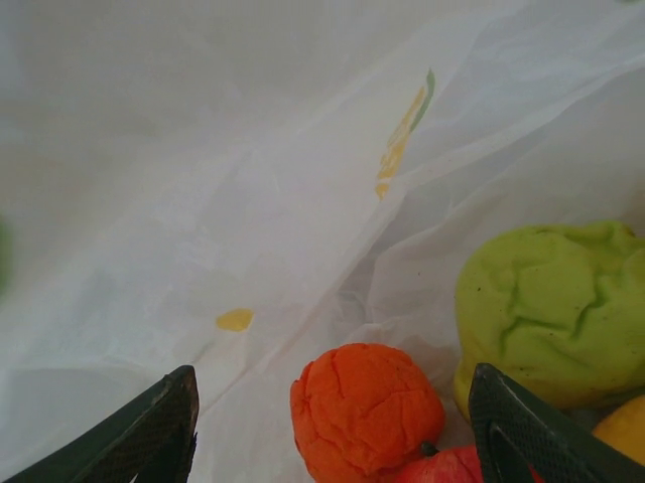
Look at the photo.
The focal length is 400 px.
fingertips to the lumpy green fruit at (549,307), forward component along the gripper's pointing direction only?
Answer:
2.6cm
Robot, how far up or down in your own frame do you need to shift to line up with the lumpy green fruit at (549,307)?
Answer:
Up 0.5cm
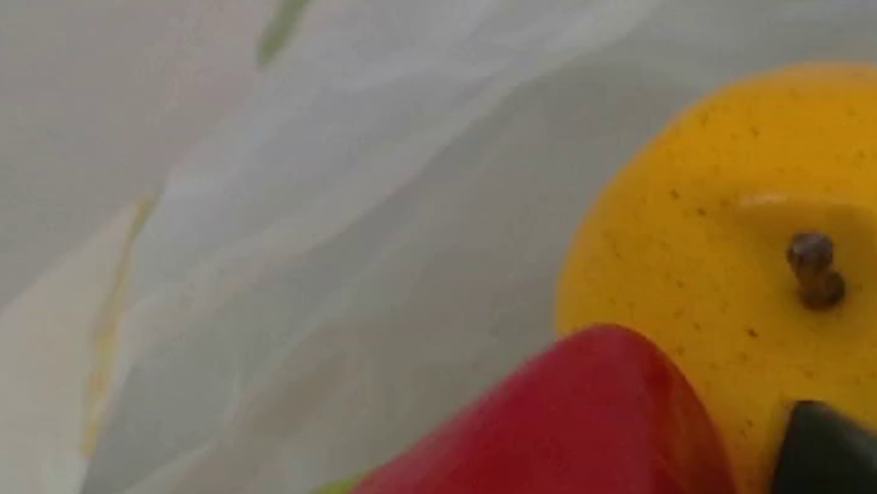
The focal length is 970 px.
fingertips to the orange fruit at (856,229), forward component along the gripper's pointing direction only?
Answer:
2.9cm
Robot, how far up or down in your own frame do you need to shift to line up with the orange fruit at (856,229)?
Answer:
Up 0.8cm
